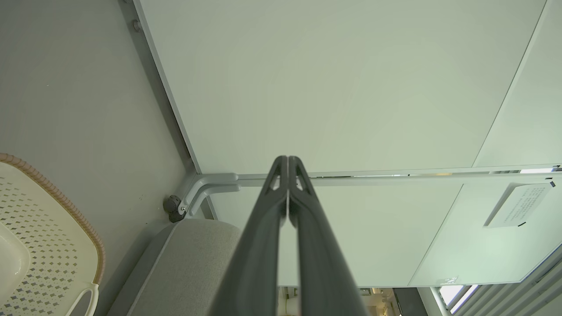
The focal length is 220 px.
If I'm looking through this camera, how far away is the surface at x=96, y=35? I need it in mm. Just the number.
538
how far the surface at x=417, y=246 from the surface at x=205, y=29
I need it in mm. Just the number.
1434
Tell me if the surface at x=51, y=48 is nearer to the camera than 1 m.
Yes.
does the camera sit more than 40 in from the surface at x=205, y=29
No.
